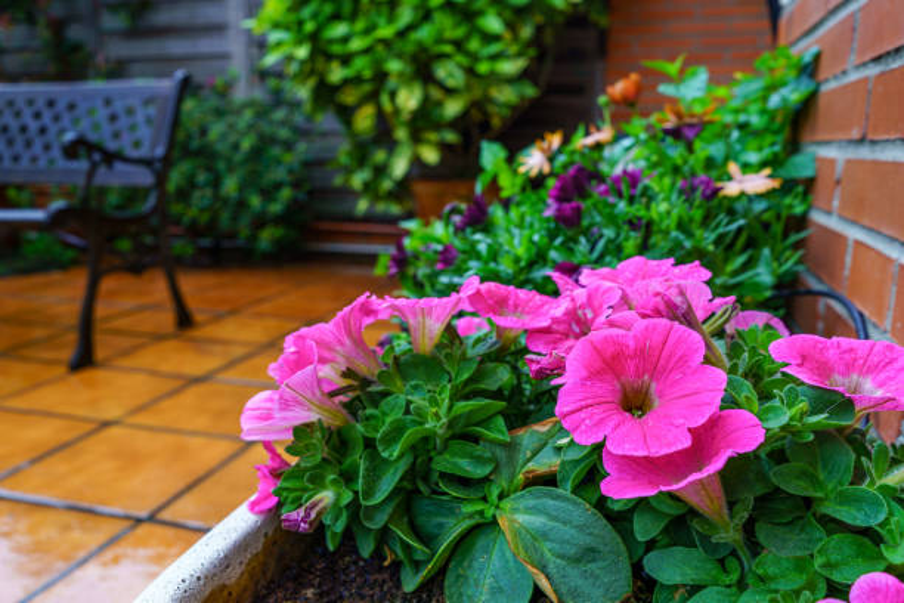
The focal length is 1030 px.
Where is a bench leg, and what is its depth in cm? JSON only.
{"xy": [89, 309], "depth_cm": 283.8}
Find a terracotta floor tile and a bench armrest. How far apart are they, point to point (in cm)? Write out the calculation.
Terracotta floor tile: at (183, 356), depth ~ 290.9 cm
Bench armrest: at (98, 150), depth ~ 289.5 cm
Gap across the image ~ 63.1 cm
Depth gap = 290.9 - 289.5 = 1.4 cm
Total distance = sqrt(gap across the image**2 + depth gap**2) = sqrt(63.1**2 + 1.4**2) = 63.1 cm
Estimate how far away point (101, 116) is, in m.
3.407
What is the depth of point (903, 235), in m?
1.365
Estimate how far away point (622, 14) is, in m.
3.953
